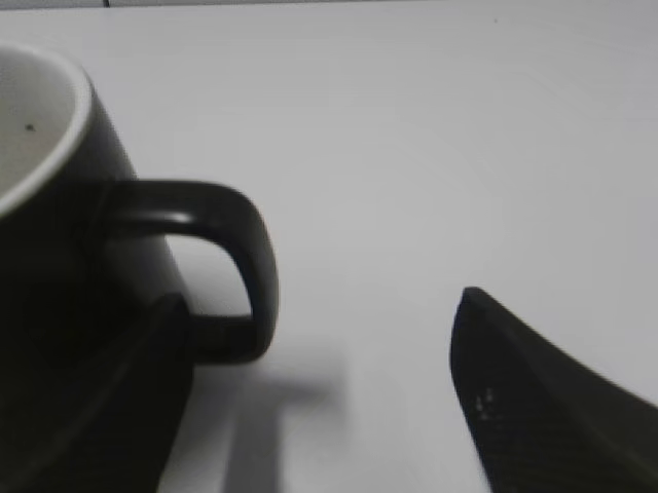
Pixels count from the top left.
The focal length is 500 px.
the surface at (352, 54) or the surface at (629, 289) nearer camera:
The surface at (629, 289).
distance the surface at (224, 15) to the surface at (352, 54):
10 cm.
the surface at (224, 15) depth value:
33 cm.
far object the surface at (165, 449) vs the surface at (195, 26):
The surface at (195, 26).
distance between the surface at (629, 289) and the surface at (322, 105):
16 cm.
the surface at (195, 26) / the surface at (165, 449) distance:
28 cm.
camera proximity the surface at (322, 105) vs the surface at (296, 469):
The surface at (296, 469).
